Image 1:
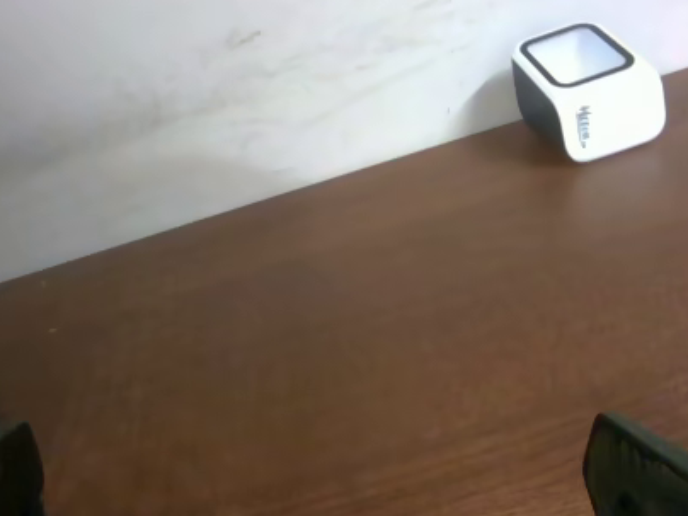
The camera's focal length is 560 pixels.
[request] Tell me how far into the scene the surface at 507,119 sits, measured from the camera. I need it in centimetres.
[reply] The surface at 507,119 sits about 61.8cm away.
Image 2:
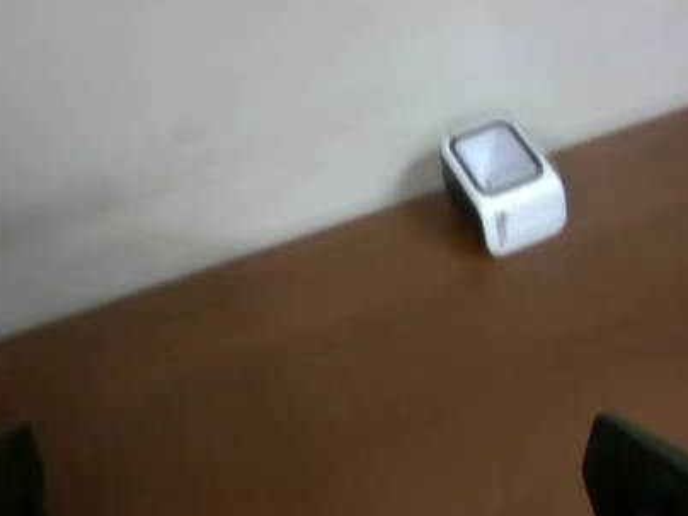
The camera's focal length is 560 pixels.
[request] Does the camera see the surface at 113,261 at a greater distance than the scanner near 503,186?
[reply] yes
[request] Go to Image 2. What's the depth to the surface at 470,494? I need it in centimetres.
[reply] Somewhere near 40.9cm.
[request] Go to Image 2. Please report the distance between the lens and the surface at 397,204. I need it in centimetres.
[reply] It's roughly 67.8cm from the lens.
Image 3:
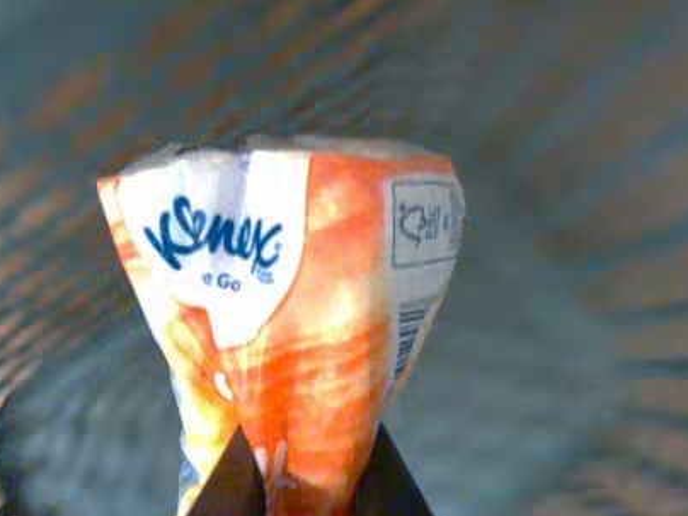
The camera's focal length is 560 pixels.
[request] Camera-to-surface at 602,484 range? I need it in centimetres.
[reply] Roughly 29.7cm.
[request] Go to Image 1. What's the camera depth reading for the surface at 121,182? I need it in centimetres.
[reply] About 61.6cm from the camera.
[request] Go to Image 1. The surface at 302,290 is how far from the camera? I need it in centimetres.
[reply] Approximately 45.8cm.
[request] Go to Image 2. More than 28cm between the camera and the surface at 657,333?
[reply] yes
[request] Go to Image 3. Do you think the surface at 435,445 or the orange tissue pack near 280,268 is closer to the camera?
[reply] Closer: the orange tissue pack near 280,268
